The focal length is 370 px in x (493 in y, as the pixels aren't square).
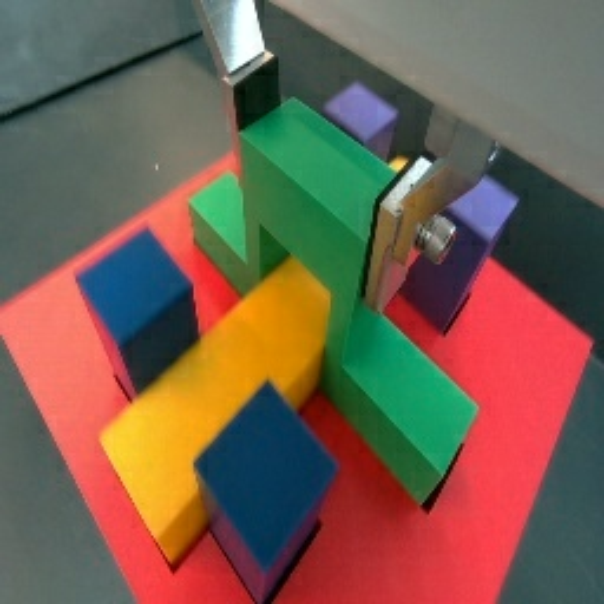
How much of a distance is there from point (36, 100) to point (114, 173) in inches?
4.48

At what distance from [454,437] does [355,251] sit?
0.069m

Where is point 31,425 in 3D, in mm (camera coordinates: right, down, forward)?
(-153, 54, 212)

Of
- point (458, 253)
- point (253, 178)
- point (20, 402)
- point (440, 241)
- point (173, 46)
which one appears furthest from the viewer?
point (173, 46)

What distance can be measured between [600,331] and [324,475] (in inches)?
10.51

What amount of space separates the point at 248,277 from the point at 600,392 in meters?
0.256

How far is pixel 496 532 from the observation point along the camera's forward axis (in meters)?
0.155

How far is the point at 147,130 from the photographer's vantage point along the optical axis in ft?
1.140

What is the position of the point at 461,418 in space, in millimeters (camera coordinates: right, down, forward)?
(65, 34, 143)

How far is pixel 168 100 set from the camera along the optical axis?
37.4 centimetres

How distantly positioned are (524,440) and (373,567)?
0.090 m

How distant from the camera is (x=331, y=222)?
11.8 cm

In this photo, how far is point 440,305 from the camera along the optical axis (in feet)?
0.635

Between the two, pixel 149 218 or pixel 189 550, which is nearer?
pixel 189 550

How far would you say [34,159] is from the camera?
0.315 meters

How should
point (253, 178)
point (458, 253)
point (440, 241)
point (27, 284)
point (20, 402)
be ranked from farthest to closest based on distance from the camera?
point (27, 284) → point (20, 402) → point (458, 253) → point (253, 178) → point (440, 241)

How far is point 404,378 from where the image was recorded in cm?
15.0

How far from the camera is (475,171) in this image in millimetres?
87

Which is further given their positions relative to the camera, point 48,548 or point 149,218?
point 149,218

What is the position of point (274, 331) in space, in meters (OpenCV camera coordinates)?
(-0.009, 0.010, 0.159)

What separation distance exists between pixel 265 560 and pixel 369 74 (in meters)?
0.321

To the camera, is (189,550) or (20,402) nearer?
(189,550)

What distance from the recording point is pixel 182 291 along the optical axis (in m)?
0.133
